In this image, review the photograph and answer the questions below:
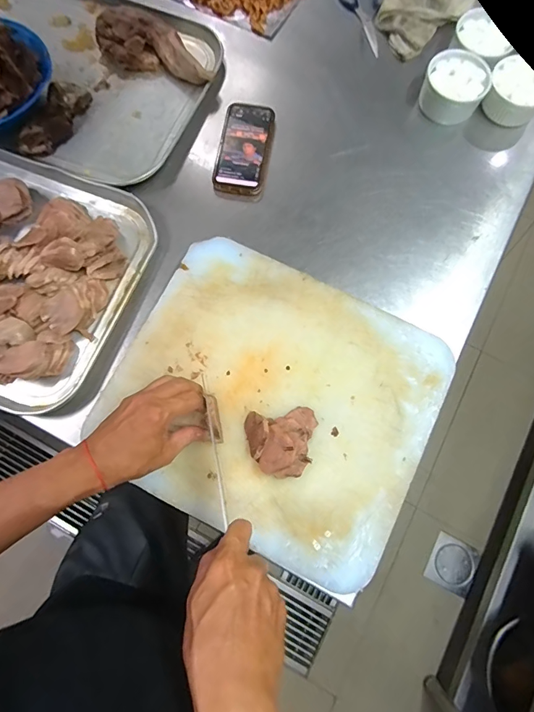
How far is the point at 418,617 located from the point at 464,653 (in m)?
0.151

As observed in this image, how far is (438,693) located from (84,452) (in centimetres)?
132.4

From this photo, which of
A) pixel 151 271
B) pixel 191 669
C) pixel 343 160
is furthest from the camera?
pixel 343 160

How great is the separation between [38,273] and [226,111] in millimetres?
410

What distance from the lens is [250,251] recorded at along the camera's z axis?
0.577 metres

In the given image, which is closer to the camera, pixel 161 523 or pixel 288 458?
pixel 288 458

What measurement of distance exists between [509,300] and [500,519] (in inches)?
32.74

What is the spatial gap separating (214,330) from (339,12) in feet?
2.232

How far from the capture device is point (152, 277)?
62.5 cm

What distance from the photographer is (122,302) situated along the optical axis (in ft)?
1.977

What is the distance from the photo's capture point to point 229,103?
2.305ft

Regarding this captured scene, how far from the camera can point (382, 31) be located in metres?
0.751

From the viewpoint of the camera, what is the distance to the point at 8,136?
65.7cm

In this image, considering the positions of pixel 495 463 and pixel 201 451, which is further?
pixel 495 463

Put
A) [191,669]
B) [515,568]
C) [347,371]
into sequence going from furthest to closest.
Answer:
[515,568]
[347,371]
[191,669]

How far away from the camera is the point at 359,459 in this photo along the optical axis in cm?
51.1

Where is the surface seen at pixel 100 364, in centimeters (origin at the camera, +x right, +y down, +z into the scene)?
(-23.4, 1.2, 57.5)

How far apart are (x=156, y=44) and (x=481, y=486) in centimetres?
149.3

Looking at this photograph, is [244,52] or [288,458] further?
[244,52]

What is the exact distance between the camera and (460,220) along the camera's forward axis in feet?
2.155

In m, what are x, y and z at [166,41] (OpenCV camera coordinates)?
(-0.168, -0.527, 0.686)

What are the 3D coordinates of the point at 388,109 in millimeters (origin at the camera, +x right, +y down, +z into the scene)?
(215, -437, 724)

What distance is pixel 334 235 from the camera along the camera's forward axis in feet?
2.120
